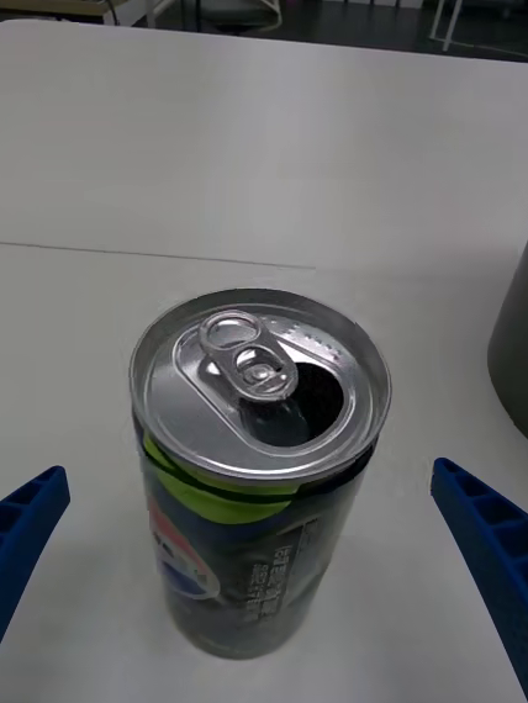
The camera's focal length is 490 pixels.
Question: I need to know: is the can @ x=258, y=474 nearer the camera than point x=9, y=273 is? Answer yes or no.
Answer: Yes

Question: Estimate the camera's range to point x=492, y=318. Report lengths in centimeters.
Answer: About 28.7 centimeters

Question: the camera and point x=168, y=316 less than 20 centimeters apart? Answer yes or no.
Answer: Yes

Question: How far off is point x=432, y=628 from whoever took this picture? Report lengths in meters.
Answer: About 0.164 meters

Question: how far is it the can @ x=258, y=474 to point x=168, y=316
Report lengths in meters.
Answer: About 0.043 meters

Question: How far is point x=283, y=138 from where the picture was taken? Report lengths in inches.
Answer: About 18.2 inches

